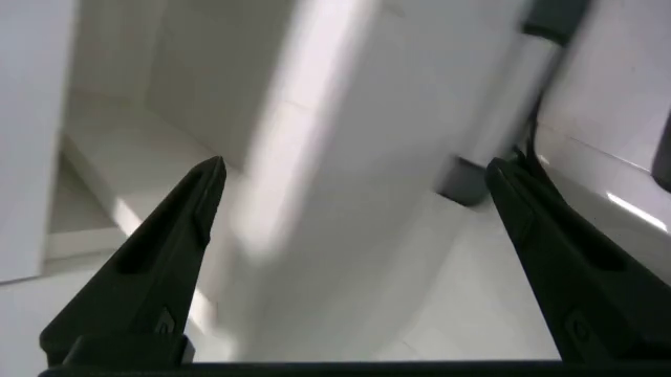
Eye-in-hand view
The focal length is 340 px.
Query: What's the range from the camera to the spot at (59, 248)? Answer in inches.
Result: approximately 8.0 inches
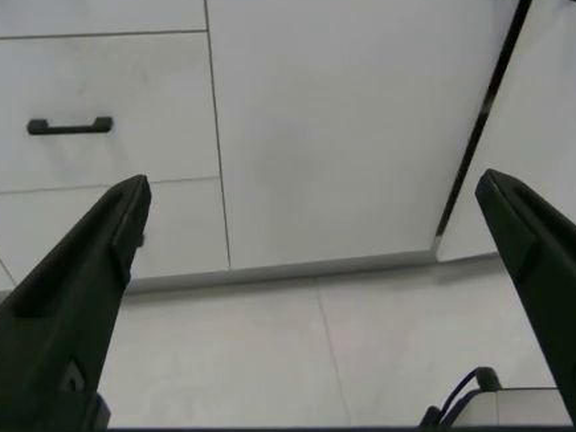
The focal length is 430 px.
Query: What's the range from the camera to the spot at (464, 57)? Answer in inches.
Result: approximately 22.0 inches
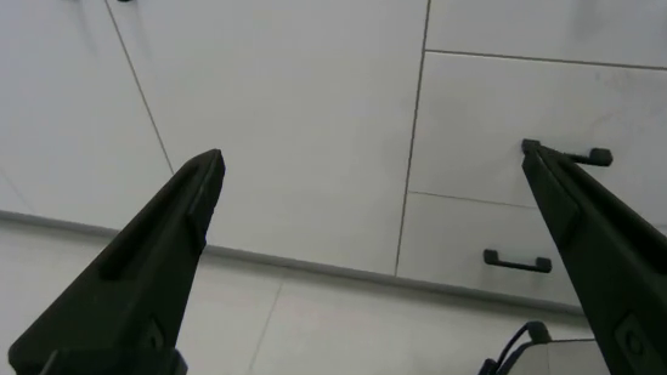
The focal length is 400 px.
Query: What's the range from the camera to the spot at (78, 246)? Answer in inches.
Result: approximately 34.9 inches
